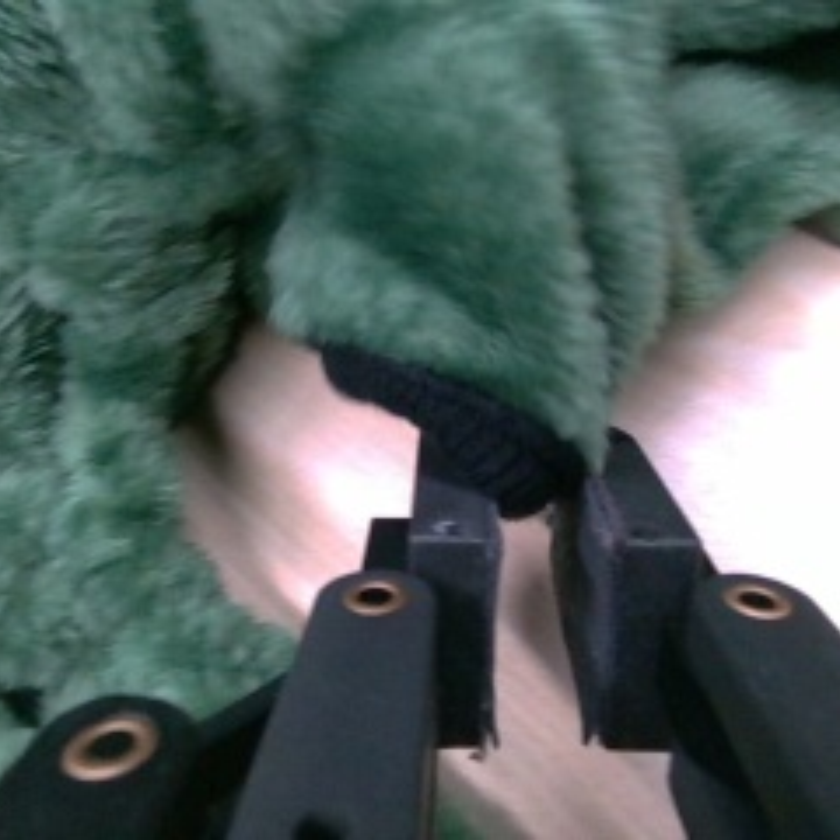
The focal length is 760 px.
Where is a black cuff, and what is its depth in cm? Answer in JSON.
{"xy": [509, 456], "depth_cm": 8.3}
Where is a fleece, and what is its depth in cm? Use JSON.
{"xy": [453, 183], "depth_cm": 7.9}
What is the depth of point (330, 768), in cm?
5.0
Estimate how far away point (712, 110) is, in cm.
11.2
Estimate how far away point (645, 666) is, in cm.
7.4
